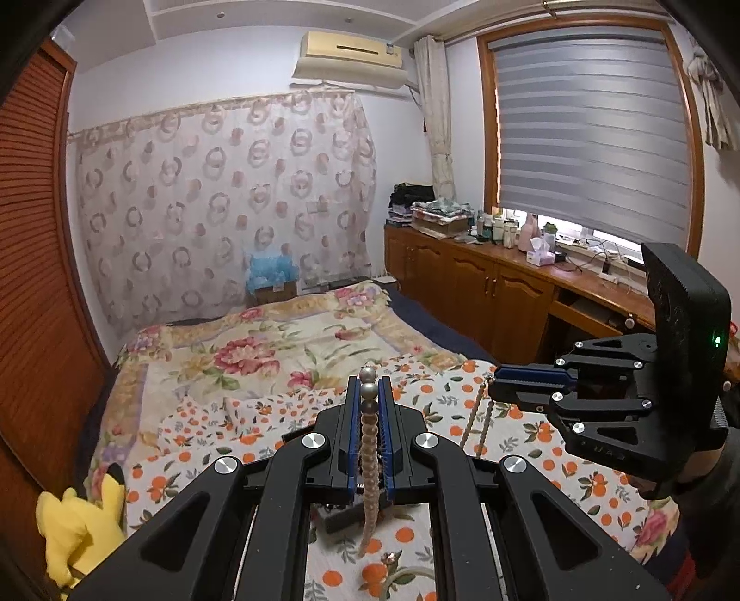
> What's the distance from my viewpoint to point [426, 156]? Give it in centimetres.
Estimated at 221 centimetres.
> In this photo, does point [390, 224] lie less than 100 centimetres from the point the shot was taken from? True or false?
False.
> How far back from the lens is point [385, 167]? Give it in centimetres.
Point [385, 167] sits about 213 centimetres away.
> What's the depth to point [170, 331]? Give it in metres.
I'd say 1.14 metres.
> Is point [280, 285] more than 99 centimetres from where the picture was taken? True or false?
True.
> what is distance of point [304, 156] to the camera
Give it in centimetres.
It's 181 centimetres away.
